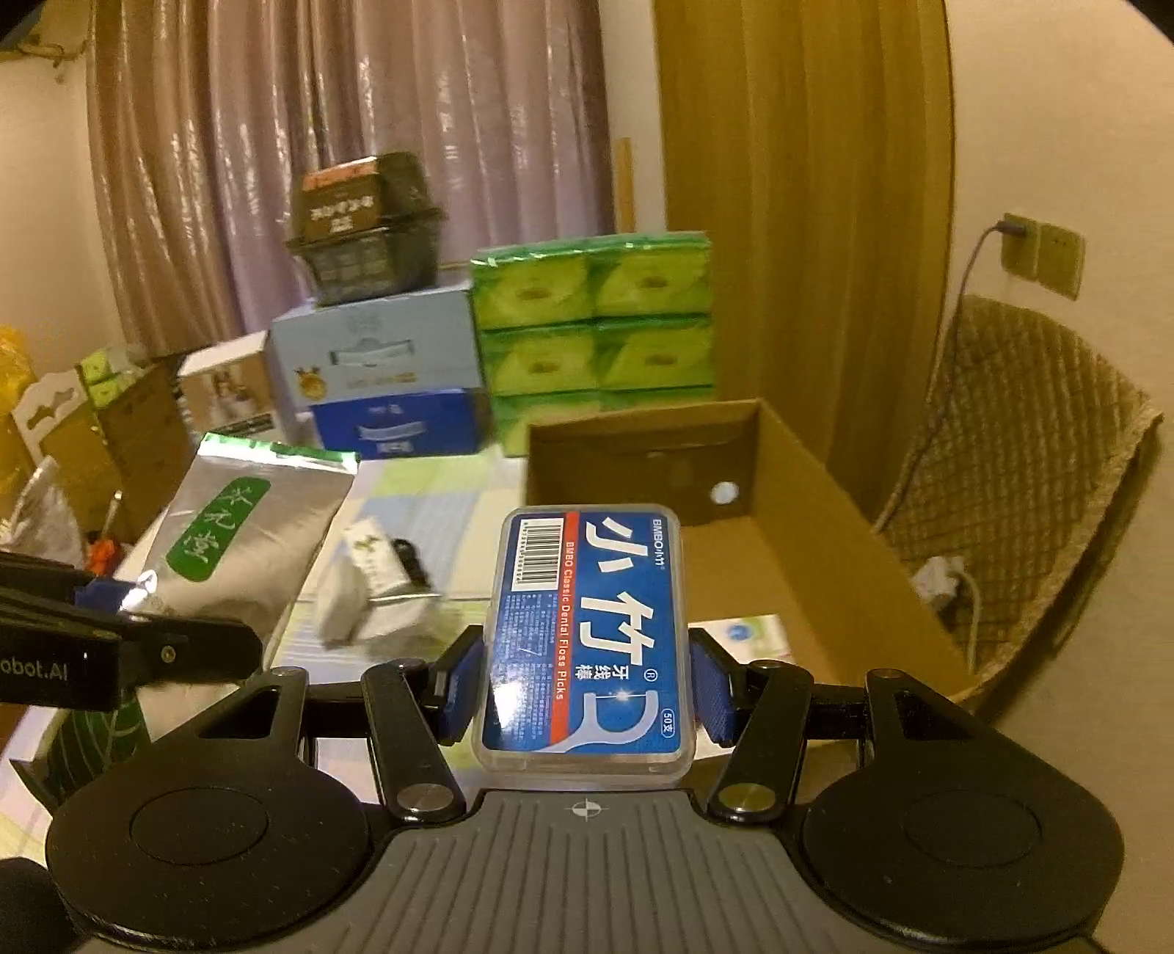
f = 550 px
Is the 1 inch finger gap too small to fit the blue label near x=585, y=627? (Y/N)
Y.
Does moving the blue label near x=585, y=627 to where the cardboard box near x=776, y=538 is mean moving it farther from the camera or closer to the camera?
Farther.
right or left: where does the cardboard box near x=776, y=538 have to go to get to the blue label near x=585, y=627?
Left.
